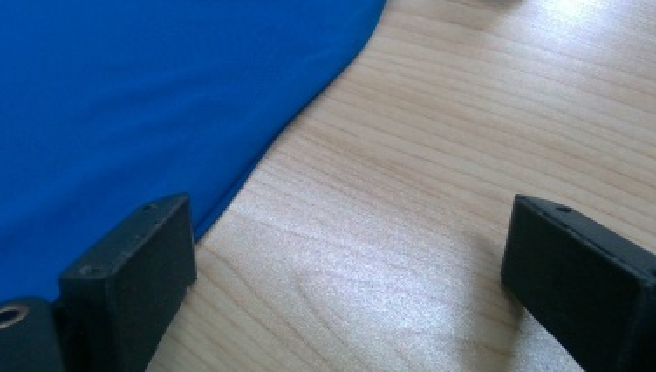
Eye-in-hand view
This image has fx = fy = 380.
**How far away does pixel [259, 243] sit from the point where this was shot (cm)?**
Approximately 10.6 centimeters.

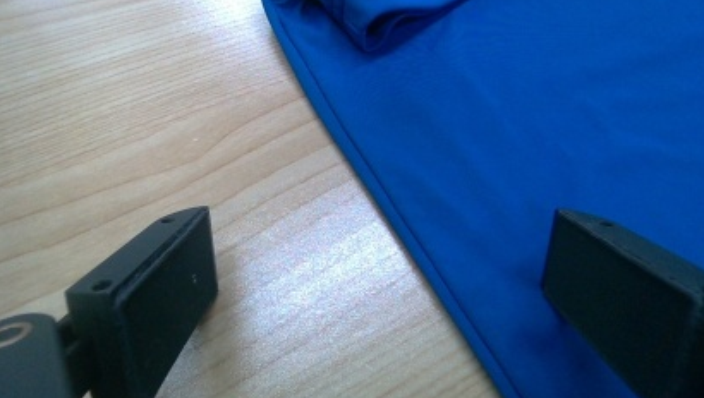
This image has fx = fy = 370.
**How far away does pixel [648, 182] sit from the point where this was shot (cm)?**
Approximately 11.6 centimeters.

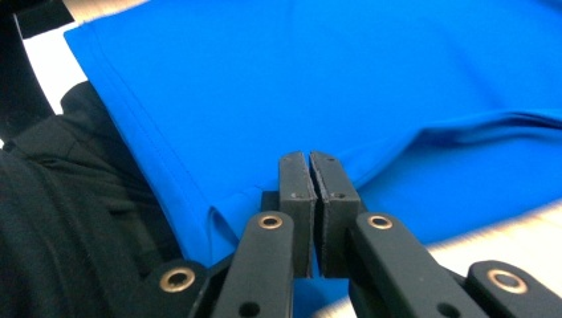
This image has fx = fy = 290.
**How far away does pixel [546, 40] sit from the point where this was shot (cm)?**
Approximately 17.8 centimeters.

